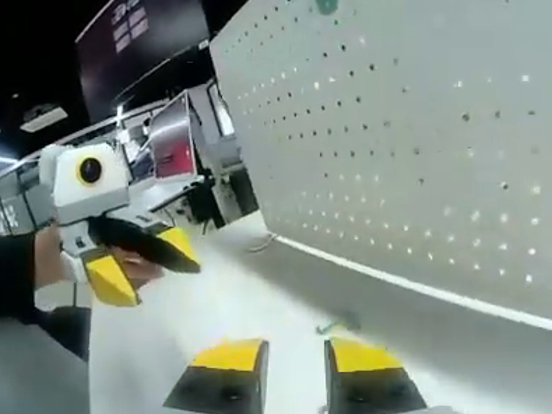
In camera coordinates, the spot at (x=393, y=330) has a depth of 9.6 inches.
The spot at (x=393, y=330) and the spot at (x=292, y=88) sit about 11.0 inches from each other.
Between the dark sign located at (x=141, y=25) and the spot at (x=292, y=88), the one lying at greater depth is the dark sign located at (x=141, y=25).
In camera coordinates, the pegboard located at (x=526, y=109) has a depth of 5.1 inches.
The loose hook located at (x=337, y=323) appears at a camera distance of 11.2 inches.
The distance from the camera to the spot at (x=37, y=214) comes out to 173.3 inches.
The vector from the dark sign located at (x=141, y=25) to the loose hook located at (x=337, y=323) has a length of 32.8 inches.
